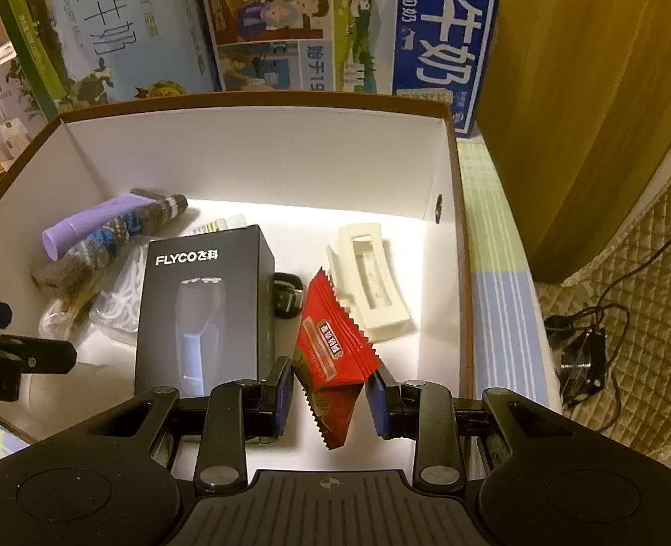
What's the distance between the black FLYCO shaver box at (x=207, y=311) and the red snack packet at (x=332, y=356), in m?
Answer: about 0.109 m
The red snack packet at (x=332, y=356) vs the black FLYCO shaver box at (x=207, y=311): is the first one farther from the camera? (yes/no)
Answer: no
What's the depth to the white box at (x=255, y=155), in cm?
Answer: about 28.2 cm
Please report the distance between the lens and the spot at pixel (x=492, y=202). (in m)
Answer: about 0.334 m
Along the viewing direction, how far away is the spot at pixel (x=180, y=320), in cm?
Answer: about 20.4 cm
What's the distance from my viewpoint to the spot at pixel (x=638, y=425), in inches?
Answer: about 18.3 in
